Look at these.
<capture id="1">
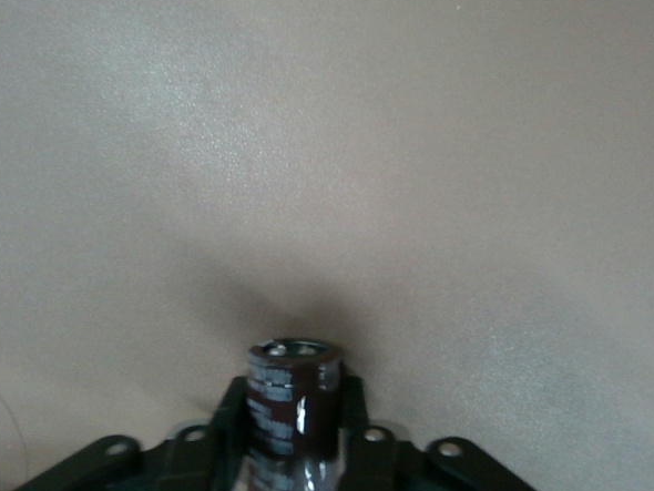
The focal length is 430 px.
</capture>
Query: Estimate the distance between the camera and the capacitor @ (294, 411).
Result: That's 12.9 centimetres.
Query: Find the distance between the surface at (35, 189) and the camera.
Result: Close to 15.2 centimetres.
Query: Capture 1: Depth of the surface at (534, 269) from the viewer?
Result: 15.6 centimetres.
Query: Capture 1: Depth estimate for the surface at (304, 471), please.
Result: 12.9 centimetres from the camera.
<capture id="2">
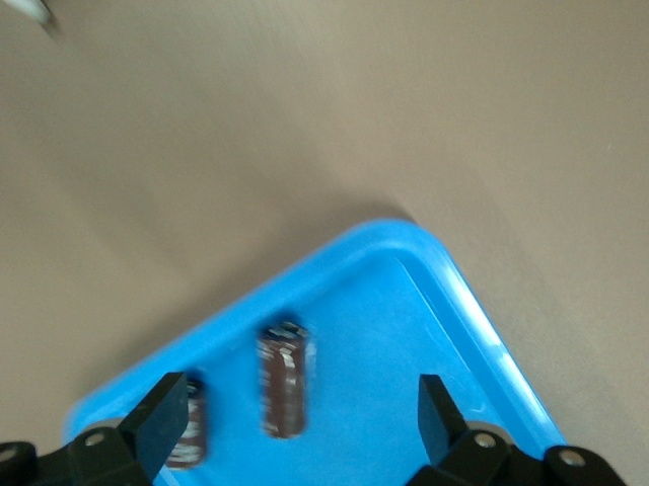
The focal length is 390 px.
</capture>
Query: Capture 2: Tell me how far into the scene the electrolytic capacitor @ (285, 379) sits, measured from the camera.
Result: About 22.4 centimetres from the camera.
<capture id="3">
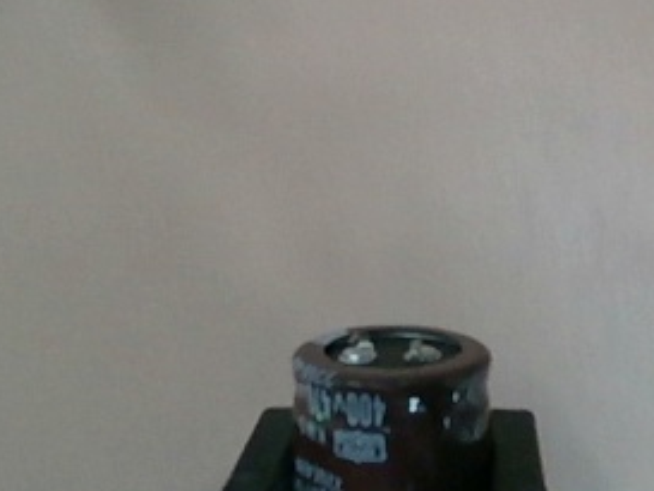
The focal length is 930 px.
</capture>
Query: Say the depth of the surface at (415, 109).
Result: 31.5 centimetres, roughly.
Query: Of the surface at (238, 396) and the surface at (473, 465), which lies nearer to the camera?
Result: The surface at (473, 465) is nearer the lens.
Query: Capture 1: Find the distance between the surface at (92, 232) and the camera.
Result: 15.3 centimetres from the camera.
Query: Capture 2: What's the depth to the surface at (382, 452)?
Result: About 25.5 centimetres.
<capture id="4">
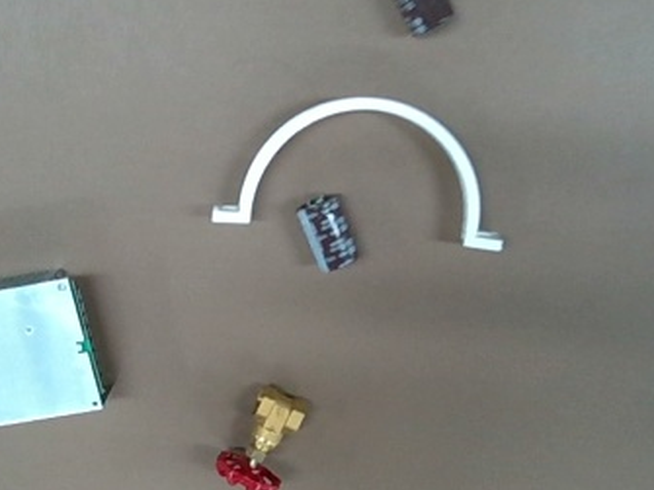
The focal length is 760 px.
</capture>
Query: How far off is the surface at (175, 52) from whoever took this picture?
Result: Its depth is about 50.3 centimetres.
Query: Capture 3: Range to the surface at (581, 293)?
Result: I'd estimate 33.8 centimetres.
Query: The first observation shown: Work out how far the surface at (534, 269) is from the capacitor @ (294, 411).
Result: I'd say 9.9 centimetres.
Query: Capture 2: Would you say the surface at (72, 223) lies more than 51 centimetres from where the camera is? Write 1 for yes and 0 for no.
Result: 0
